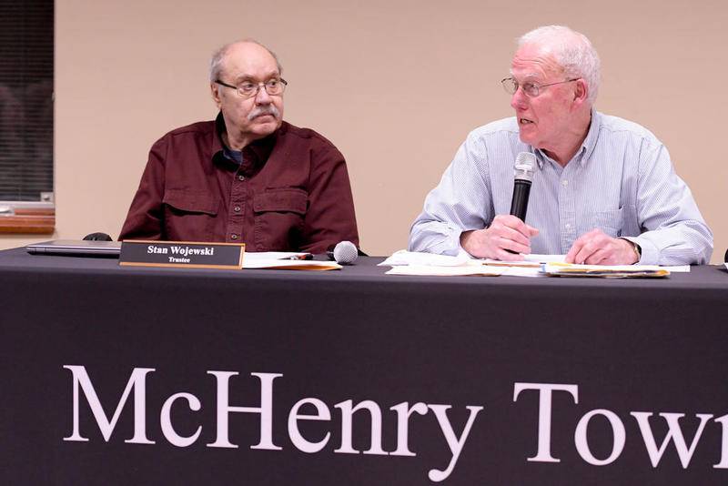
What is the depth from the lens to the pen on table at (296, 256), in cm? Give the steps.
Edges: (282, 258), (313, 258)
Actual size parallel to the image plane ≈ 6.3 cm
Size in pixels = 313 - 282 = 31 px
Focal length ≈ 2480 px
Distance from the camera = focal length × actual size / size in pixels = 2480 × 6.3 / 31 = 504.0 cm
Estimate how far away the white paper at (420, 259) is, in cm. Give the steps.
Edges: (383, 261), (474, 261)
Actual size parallel to the image plane ≈ 18.1 cm
Size in pixels = 474 - 383 = 91 px
Distance from the camera = focal length × actual size / size in pixels = 2480 × 18.1 / 91 = 493.3 cm
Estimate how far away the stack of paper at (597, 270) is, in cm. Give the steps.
Edges: (541, 269), (670, 272)
Actual size parallel to the image plane ≈ 24.9 cm
Size in pixels = √((670 - 541)² + (272 - 269)²) = 129 px
Distance from the camera = focal length × actual size / size in pixels = 2480 × 24.9 / 129 = 478.7 cm
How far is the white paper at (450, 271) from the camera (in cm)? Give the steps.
Edges: (385, 272), (499, 272)
Actual size parallel to the image plane ≈ 22.1 cm
Size in pixels = 499 - 385 = 114 px
Distance from the camera = focal length × actual size / size in pixels = 2480 × 22.1 / 114 = 480.8 cm
